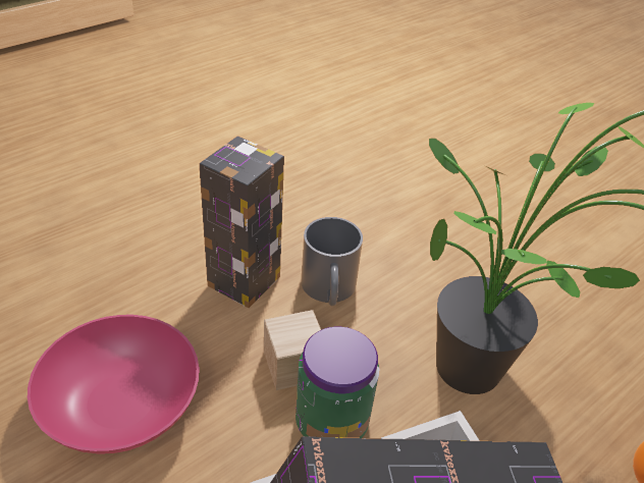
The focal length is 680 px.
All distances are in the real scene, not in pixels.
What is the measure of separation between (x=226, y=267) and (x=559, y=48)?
41.09 inches

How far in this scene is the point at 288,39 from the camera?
147.3 centimetres

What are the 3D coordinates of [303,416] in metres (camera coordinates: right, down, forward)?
(-0.020, 0.187, 0.727)

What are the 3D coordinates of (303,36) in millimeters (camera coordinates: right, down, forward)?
(-41, -450, 1488)

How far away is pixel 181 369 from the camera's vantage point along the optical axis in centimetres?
78.3

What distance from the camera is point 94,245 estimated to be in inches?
37.75

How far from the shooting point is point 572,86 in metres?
1.40

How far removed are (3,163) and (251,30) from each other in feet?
2.10

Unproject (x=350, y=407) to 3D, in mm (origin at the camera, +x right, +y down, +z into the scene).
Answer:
(28, 168, 688)

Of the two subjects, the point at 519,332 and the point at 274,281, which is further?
the point at 274,281

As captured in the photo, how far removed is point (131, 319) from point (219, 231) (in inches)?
5.78

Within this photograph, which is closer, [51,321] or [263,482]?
[263,482]

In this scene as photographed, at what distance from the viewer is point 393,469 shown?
48.4cm

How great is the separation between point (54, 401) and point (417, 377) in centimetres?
41.7

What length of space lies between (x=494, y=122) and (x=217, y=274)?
658 millimetres

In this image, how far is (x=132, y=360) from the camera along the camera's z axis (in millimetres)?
806

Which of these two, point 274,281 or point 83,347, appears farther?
point 274,281

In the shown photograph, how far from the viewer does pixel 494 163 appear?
3.850 ft

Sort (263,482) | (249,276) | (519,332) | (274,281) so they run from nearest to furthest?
(263,482)
(519,332)
(249,276)
(274,281)

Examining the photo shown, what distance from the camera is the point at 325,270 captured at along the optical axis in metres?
0.87

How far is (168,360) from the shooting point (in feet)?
2.62

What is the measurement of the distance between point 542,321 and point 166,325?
49.0cm

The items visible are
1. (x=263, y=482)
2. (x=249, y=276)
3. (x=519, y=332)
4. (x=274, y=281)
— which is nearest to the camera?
(x=263, y=482)
